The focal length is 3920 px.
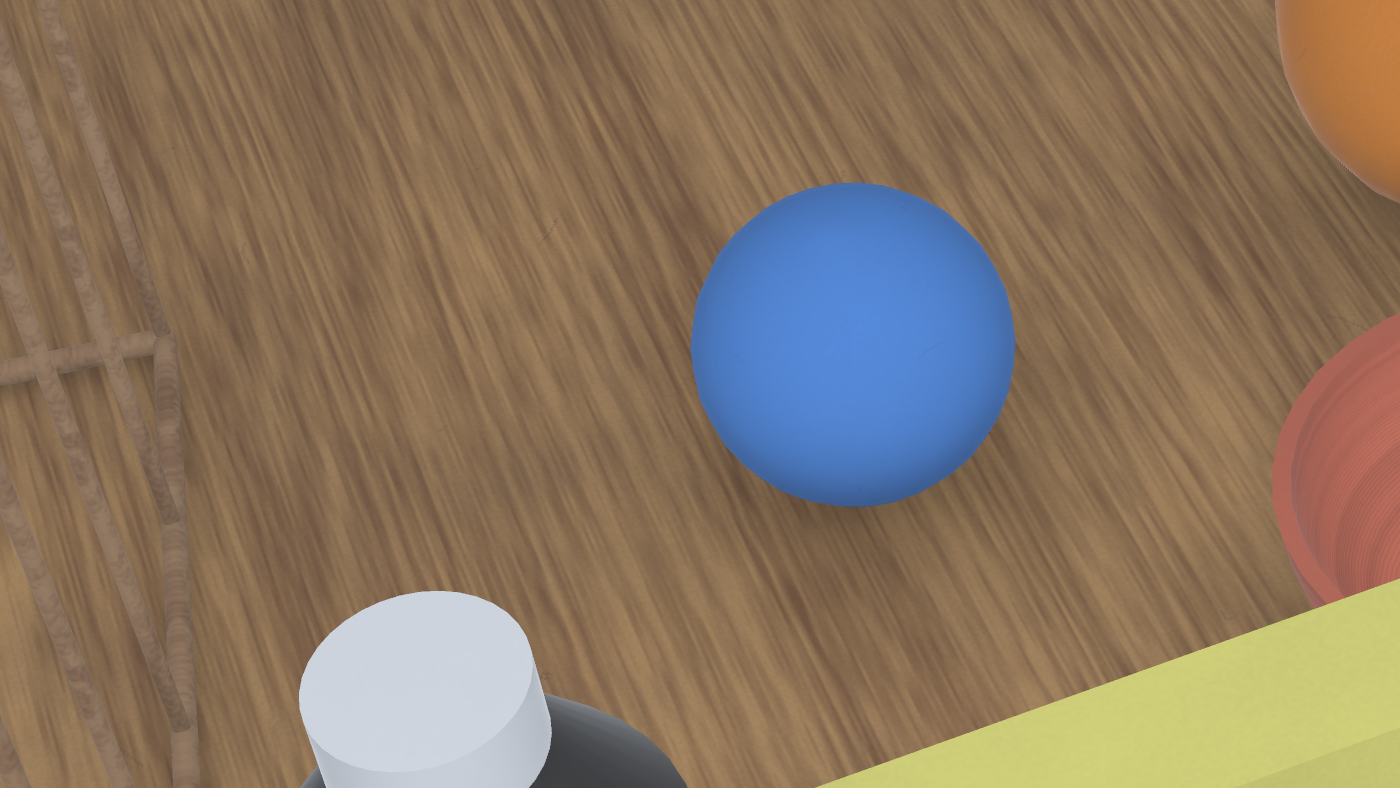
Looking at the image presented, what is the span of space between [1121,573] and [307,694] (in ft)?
0.662

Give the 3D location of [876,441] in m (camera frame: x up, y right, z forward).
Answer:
(-0.008, 0.029, 0.643)

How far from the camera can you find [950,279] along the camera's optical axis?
645 millimetres

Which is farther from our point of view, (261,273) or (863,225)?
(261,273)

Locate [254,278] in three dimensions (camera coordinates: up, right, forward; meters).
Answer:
(0.022, -0.084, 0.744)

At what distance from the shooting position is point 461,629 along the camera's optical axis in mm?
498

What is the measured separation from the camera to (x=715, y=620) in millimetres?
663

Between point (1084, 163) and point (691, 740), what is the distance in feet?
0.492

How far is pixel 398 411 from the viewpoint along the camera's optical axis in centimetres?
71.1

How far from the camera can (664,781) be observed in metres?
0.520

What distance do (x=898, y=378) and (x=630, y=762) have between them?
140 millimetres

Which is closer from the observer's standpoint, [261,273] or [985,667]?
[985,667]

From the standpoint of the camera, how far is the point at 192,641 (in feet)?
2.212

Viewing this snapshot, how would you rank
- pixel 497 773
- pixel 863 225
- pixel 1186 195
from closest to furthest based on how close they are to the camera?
pixel 497 773
pixel 863 225
pixel 1186 195

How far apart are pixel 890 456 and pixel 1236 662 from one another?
20.7cm

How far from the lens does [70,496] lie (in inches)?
27.92

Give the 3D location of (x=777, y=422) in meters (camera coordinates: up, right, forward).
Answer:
(-0.005, 0.013, 0.645)

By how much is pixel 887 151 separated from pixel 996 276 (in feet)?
0.289

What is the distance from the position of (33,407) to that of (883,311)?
0.178 metres

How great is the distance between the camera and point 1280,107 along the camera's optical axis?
2.403 ft

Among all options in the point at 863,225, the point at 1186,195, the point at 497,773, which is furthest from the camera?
the point at 1186,195

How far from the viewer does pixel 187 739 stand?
0.656m
